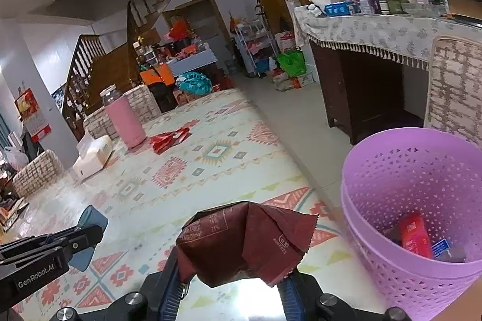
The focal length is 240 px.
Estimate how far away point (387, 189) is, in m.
0.289
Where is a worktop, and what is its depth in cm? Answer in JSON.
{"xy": [194, 171], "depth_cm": 38.5}
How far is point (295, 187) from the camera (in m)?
0.269
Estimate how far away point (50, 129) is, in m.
2.325
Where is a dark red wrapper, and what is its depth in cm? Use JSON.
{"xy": [247, 243], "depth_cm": 9.6}
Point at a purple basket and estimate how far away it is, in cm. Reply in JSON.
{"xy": [428, 202], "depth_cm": 26.9}
